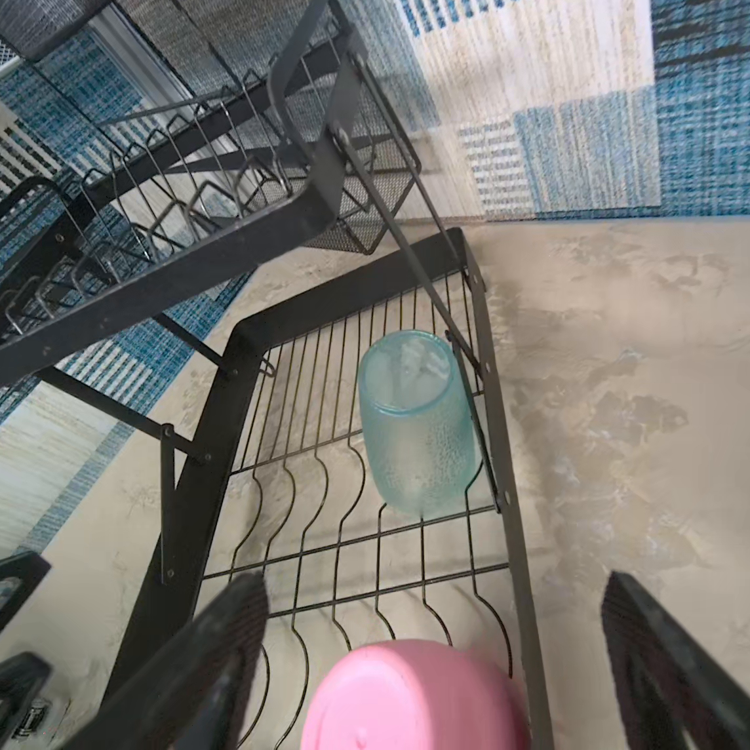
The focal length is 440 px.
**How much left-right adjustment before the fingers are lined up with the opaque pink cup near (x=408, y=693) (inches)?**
0.4 inches left

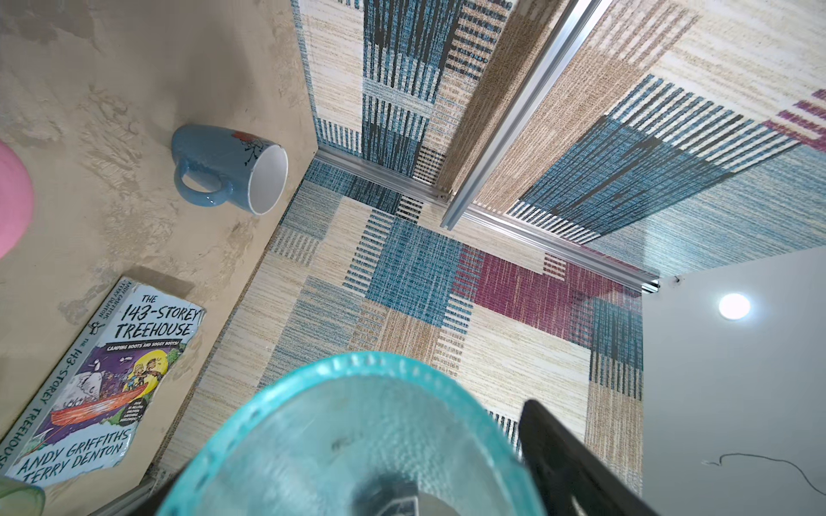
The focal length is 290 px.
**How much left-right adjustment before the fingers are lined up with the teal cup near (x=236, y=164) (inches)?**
6.7 inches left

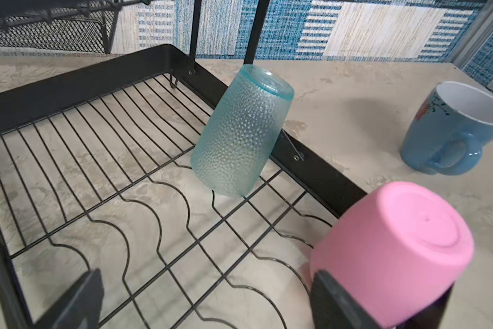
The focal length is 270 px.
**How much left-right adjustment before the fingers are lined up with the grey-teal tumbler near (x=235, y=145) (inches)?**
1.1 inches right

